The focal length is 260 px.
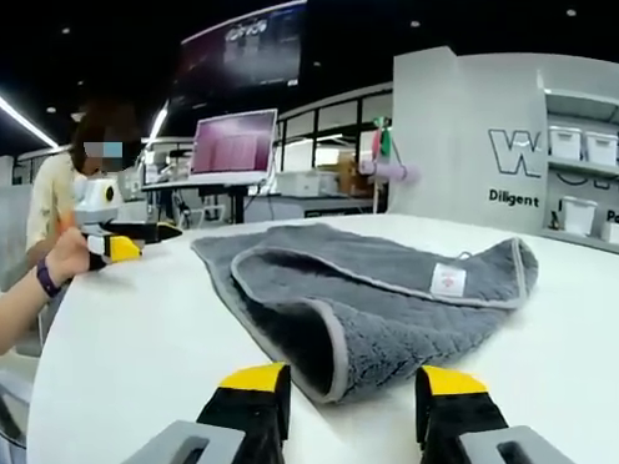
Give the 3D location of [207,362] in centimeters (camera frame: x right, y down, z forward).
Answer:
(-7.0, 8.4, 15.2)

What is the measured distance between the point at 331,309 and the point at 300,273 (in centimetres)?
15.1

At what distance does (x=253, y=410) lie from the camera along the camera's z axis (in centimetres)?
6.9

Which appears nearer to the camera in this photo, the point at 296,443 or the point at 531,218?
the point at 296,443

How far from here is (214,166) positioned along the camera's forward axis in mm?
919

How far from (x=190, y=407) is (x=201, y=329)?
85 mm

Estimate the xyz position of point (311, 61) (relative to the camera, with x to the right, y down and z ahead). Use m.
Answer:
(-0.059, -2.367, 3.136)

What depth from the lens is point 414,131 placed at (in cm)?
257.4

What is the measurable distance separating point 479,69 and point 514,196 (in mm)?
1464

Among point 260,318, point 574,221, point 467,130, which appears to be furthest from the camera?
point 467,130

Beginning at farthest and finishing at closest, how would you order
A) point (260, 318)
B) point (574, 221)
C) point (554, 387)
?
point (574, 221)
point (260, 318)
point (554, 387)

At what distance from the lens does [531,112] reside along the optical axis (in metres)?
1.73

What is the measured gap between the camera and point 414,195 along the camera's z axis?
267.5 cm

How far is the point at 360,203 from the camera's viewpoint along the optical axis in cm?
275.5

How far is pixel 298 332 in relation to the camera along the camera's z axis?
17.0 centimetres

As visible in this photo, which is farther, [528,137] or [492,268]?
[528,137]

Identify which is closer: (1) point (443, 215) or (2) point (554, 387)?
(2) point (554, 387)

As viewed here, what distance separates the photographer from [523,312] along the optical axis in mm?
195

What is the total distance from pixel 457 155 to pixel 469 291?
8.821ft

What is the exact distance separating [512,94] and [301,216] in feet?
8.27

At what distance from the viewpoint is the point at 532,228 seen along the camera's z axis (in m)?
1.87

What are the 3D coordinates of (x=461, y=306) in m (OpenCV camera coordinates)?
(0.129, 0.063, 0.194)

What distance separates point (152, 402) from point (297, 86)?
82.1cm
